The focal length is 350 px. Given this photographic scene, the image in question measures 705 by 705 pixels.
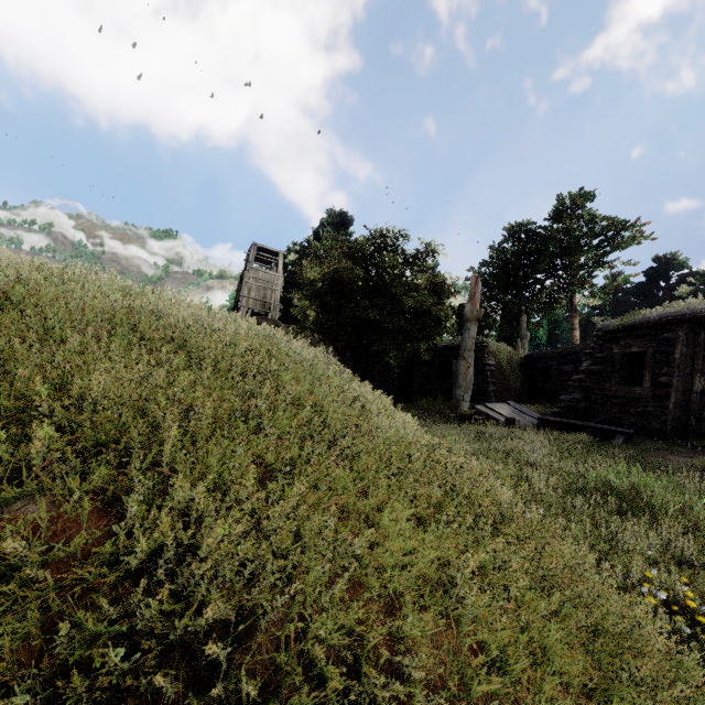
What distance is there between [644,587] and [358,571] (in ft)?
8.30

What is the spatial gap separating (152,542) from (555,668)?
1418 millimetres

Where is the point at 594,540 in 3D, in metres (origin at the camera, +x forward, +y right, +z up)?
(3.27, 2.24, -1.74)

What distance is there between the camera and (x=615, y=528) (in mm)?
3500

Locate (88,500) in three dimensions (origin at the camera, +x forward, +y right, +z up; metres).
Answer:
(1.17, -0.87, -0.49)

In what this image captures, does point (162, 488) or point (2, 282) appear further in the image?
point (2, 282)

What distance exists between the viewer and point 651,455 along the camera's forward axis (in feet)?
20.5

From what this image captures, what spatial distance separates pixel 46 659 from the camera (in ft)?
2.91

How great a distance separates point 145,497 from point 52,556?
10.5 inches

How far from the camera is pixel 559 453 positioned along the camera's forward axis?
20.2 feet

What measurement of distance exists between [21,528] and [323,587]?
0.92 meters

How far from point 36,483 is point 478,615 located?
5.26 ft

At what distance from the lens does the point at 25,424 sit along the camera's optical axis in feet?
4.20

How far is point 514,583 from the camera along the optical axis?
4.38 feet

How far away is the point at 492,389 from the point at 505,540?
44.0 ft

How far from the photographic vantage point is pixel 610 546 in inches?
125

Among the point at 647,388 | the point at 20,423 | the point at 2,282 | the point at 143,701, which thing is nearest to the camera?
the point at 143,701

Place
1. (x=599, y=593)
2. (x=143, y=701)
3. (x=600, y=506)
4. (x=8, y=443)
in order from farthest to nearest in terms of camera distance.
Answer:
(x=600, y=506), (x=599, y=593), (x=8, y=443), (x=143, y=701)

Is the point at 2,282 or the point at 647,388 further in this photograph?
the point at 647,388

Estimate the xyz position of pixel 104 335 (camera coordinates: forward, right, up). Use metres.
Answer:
(1.80, -1.27, 0.09)

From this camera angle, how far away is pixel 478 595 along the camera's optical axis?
130 cm

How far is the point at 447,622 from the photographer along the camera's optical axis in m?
1.29

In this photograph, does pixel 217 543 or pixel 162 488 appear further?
pixel 162 488
